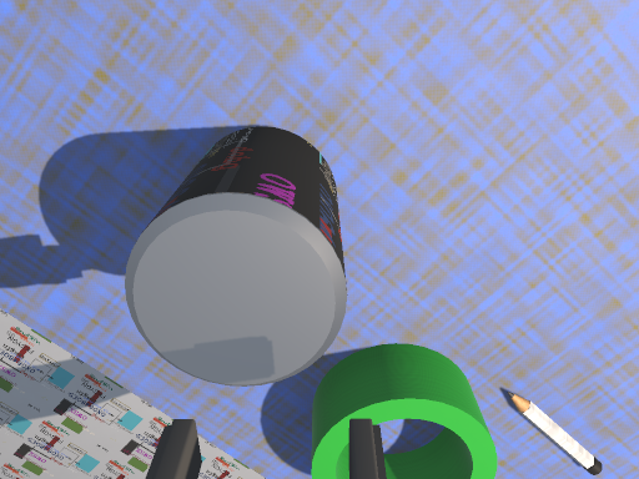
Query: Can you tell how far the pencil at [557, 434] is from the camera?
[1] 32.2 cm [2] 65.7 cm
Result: 1
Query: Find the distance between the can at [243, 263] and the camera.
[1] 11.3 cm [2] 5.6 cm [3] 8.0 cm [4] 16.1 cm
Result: 4
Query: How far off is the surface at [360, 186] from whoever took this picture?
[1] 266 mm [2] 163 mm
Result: 1
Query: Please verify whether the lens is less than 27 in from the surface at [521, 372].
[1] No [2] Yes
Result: 2
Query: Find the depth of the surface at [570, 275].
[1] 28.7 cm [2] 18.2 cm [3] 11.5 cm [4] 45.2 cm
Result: 1
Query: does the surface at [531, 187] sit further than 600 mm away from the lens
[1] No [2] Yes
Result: 1
